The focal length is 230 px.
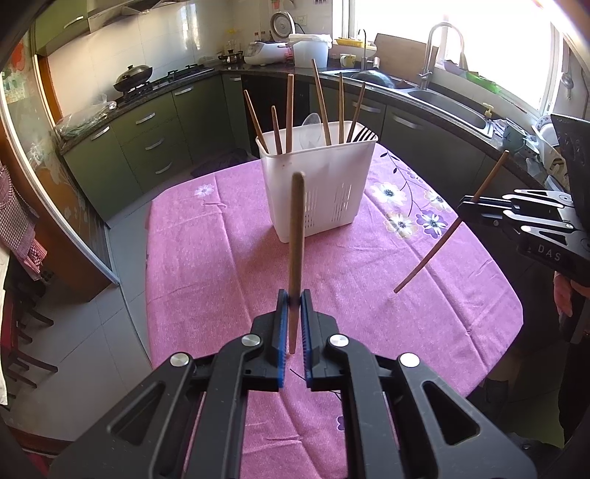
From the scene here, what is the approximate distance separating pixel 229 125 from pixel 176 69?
801mm

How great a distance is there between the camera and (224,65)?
1364 mm

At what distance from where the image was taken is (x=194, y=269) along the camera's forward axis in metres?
0.33

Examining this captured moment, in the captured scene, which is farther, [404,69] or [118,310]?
[118,310]

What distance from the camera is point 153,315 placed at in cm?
27.4

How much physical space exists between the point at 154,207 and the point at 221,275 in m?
0.25

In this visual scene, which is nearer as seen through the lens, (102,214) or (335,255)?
(335,255)

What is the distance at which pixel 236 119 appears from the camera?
1.54 m

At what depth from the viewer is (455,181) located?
63.8 centimetres

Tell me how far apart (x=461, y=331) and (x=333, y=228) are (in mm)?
264

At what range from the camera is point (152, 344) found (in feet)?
0.81

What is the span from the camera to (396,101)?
0.63 meters

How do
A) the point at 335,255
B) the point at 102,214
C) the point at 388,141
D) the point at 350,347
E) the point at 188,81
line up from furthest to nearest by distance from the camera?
1. the point at 102,214
2. the point at 188,81
3. the point at 388,141
4. the point at 335,255
5. the point at 350,347

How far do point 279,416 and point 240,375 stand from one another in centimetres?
20.7

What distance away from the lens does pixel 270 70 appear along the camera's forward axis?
97.2cm

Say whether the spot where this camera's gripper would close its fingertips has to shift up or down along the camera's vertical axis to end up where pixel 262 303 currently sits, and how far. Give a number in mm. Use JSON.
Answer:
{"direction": "down", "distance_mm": 47}

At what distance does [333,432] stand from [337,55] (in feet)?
5.39

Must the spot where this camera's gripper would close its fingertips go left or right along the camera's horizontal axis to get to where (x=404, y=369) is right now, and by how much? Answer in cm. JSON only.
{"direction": "right", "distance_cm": 3.8}

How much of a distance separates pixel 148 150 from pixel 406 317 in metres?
1.74

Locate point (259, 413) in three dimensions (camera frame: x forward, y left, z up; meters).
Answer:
(0.202, 0.039, -0.196)

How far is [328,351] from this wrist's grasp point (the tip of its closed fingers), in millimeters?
56

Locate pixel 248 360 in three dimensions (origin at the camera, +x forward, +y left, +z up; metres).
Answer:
(0.073, 0.016, -0.043)

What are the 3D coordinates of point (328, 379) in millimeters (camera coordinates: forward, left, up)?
(67, -12, -47)

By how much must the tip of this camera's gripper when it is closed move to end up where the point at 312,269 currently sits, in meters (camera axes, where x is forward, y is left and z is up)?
(0.189, -0.027, -0.006)

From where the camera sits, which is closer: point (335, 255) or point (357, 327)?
point (357, 327)

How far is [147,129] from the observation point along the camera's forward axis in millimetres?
1180

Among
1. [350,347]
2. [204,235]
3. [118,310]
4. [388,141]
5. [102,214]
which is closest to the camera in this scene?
[350,347]
